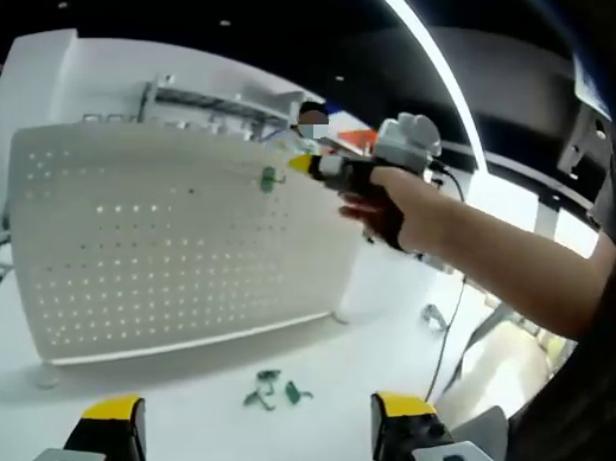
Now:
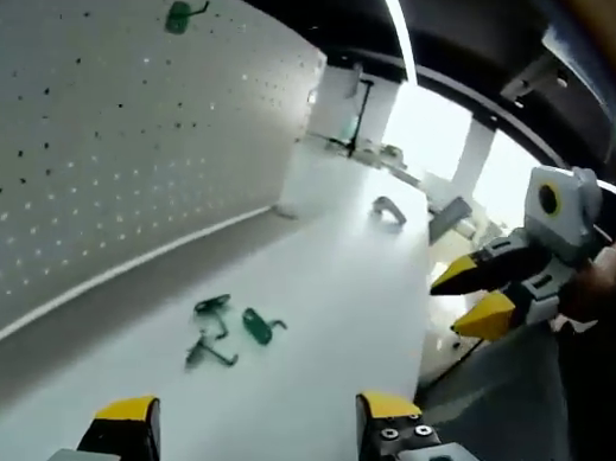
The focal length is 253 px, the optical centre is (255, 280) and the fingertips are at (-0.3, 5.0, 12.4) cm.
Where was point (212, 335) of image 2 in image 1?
[263, 391]
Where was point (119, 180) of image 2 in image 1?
[213, 273]
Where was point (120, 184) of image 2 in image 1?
[213, 276]
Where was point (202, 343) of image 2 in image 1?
[256, 393]
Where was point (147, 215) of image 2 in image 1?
[230, 300]
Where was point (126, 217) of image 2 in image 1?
[214, 298]
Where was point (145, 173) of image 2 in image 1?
[231, 272]
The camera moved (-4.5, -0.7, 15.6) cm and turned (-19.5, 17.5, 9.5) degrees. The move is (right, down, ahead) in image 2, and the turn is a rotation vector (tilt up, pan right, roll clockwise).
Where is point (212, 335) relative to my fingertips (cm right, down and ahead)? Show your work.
Same point in image 1: (263, 391)
Lens distortion: too large to triangulate
Depth by eye ≈ 25.4 cm
Right of the camera ≈ -4.4 cm
Down from the camera ≈ 5.7 cm
From the fingertips = (right, down, depth) - fingertips = (-4.4, 5.7, 25.4) - (-0.3, 5.0, 12.4) = (-4.1, 0.7, 13.0) cm
Would closing now pinch that exact spot? no
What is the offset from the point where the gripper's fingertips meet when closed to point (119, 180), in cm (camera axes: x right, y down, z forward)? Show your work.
Same point in image 1: (213, 273)
Lens distortion: too large to triangulate
Depth by eye ≈ 22.8 cm
Right of the camera ≈ -14.6 cm
Down from the camera ≈ -10.7 cm
From the fingertips = (right, down, depth) - fingertips = (-14.6, -10.7, 22.8) - (-0.3, 5.0, 12.4) = (-14.3, -15.7, 10.4) cm
Would closing now pinch that exact spot? no
